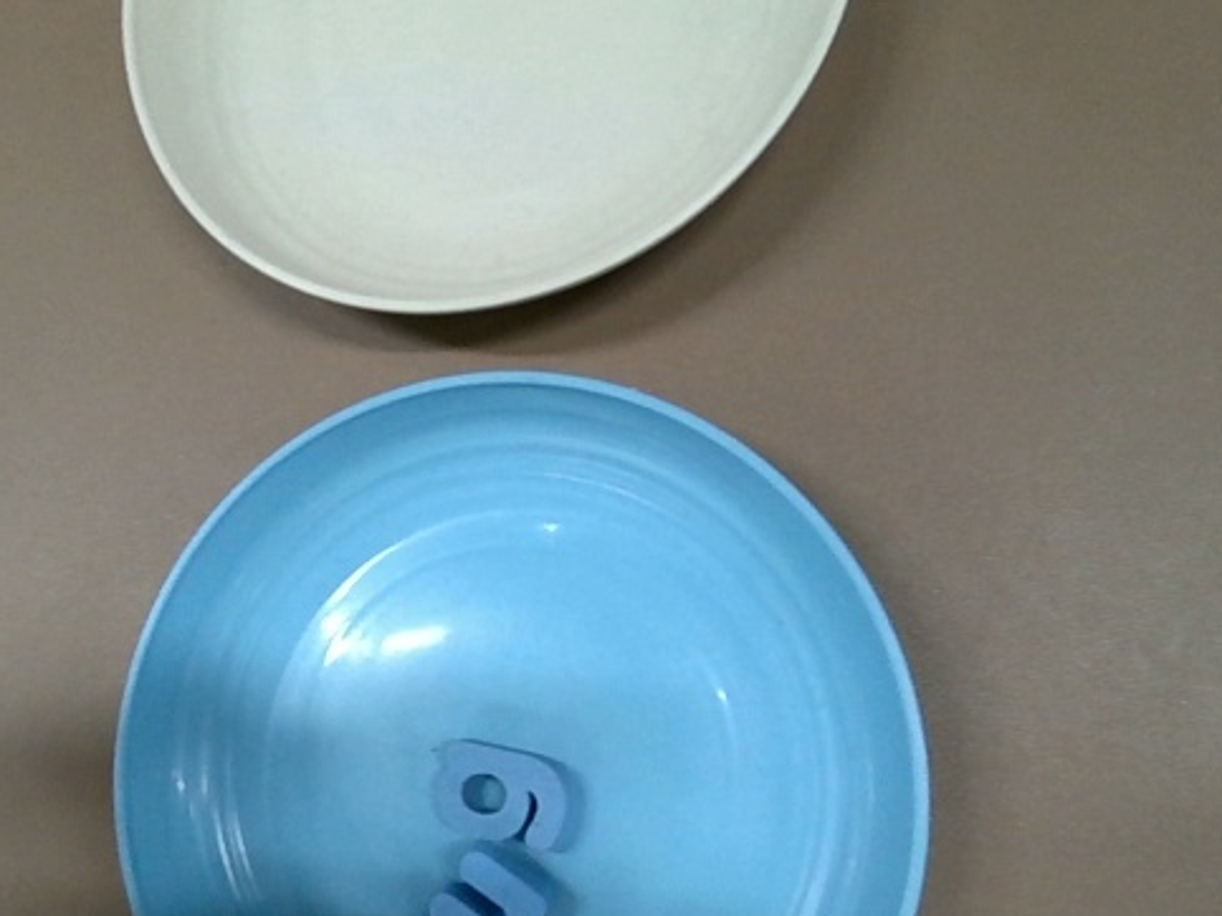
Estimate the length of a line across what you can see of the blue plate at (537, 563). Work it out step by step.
Physical size ≈ 19.9 cm
Edges: (117, 788), (927, 788)
Size in pixels = 927 - 117 = 810 px
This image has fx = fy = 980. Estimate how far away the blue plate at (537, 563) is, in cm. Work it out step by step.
Depth = focal length × physical size / size in pixels = 980 × 19.9 / 810 = 24.1 cm
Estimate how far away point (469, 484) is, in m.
0.257
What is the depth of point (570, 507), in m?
0.253
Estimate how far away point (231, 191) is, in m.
0.273
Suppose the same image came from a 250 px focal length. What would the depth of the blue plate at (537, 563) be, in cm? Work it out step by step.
Depth = focal length × physical size / size in pixels = 250 × 19.9 / 810 = 6.1 cm
